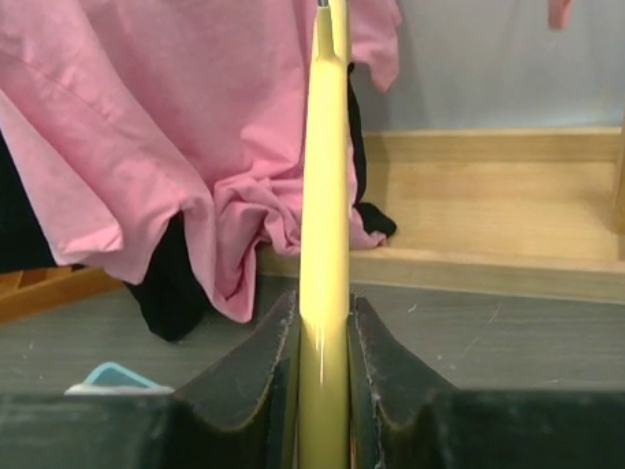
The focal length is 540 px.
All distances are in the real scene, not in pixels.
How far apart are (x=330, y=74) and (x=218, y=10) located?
0.402 metres

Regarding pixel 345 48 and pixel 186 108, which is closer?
pixel 345 48

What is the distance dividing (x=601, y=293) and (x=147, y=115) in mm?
475

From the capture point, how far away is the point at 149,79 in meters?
0.492

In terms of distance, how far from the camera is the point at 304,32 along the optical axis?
1.891 ft

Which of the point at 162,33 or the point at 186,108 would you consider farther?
the point at 186,108

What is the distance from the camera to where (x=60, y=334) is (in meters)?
0.751

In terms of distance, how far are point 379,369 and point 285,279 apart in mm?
581

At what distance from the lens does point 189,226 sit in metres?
0.516

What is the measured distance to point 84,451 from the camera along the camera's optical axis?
32 mm

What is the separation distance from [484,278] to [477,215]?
12.2 centimetres

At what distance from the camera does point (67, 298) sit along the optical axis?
2.576ft

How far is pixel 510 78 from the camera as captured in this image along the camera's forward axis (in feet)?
2.453

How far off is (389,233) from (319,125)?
0.548m

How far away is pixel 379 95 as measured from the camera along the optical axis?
80.8cm

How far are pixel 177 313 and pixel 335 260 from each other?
22.45 inches

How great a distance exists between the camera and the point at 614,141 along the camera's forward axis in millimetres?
657

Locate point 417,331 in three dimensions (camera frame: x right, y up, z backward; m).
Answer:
(0.117, -0.108, -0.593)

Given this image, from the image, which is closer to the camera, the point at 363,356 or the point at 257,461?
the point at 257,461

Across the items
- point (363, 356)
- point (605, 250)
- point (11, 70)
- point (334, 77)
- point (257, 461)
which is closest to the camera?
point (257, 461)

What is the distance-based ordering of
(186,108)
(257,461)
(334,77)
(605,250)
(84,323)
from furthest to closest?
1. (84,323)
2. (605,250)
3. (186,108)
4. (334,77)
5. (257,461)

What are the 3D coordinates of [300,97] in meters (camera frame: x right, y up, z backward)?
(-0.013, 0.151, -0.597)

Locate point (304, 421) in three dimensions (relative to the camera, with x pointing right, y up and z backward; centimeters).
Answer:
(-0.2, -3.8, -10.9)
